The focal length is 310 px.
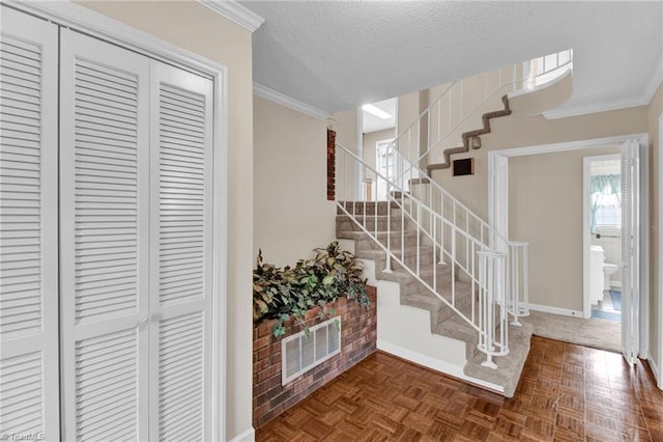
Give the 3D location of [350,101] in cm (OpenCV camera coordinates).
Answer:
(18, -115, 301)

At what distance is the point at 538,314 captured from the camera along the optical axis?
4152 millimetres

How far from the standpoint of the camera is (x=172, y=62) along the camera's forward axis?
1.46 meters

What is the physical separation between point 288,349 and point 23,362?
1.46 m

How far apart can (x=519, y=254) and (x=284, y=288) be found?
3.65 m

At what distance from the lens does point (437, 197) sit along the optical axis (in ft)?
13.7

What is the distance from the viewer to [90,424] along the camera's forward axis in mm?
1245

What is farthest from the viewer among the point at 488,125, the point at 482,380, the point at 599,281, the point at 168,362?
the point at 599,281

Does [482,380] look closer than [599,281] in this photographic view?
Yes

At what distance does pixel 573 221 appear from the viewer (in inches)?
160

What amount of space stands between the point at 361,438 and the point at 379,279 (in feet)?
4.65

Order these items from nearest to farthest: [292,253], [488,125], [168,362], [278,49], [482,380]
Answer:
[168,362] → [278,49] → [482,380] → [292,253] → [488,125]

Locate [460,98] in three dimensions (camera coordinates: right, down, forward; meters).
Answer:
(1.74, -1.66, 4.22)

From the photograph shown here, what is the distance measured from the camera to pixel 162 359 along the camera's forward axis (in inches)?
56.8

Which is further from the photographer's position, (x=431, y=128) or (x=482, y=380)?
(x=431, y=128)

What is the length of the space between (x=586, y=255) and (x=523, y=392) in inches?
99.9

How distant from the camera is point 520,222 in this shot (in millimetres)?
4414

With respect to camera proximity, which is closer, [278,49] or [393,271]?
[278,49]

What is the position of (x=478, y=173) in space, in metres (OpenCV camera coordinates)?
(1.81, -0.58, 3.85)

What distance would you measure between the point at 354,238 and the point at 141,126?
236 cm

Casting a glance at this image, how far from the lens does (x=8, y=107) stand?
106 centimetres

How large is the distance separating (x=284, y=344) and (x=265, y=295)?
1.28 feet

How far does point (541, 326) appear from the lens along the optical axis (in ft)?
12.3
